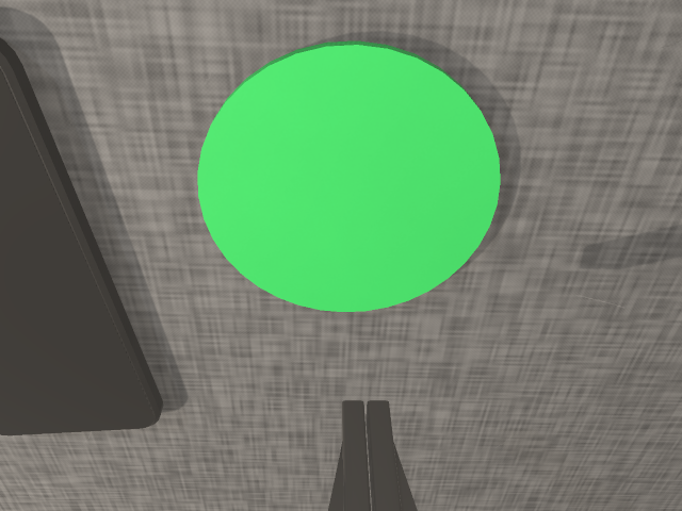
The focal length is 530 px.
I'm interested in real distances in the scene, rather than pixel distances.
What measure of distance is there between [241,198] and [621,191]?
0.118 metres

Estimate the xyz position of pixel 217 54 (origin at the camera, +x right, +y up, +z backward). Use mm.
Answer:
(-32, 53, -140)

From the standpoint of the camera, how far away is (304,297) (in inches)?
7.25

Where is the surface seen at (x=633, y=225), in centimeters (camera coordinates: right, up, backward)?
(9.5, 1.0, -17.3)

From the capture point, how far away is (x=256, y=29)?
13.6cm

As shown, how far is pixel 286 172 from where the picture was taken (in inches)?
6.14

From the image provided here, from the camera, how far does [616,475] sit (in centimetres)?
25.8

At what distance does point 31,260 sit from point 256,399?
10.1 cm

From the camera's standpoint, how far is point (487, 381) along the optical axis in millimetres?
217

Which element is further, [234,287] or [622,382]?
[622,382]

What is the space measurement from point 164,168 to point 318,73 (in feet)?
0.182

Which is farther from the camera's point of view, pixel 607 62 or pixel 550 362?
pixel 550 362

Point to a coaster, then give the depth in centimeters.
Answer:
(348, 177), 15.7 centimeters

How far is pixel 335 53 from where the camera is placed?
5.36 inches

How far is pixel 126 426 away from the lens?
0.717 ft

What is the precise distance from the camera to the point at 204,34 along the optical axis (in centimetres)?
13.7

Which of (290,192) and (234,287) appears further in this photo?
(234,287)

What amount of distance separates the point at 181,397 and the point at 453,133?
0.153 m
